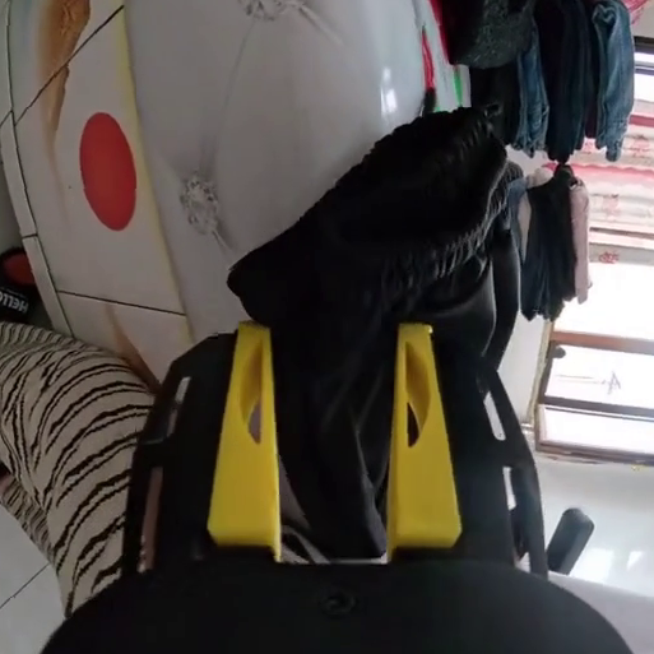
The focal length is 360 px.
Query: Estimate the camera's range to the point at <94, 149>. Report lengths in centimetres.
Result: Approx. 23.6 cm
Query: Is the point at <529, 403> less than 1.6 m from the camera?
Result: No
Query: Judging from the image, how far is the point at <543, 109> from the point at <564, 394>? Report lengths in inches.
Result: Approx. 111.7 in
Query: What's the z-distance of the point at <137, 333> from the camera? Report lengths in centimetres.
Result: Approx. 31.4 cm
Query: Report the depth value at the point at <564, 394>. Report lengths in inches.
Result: Approx. 107.0 in
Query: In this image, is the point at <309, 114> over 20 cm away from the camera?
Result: No
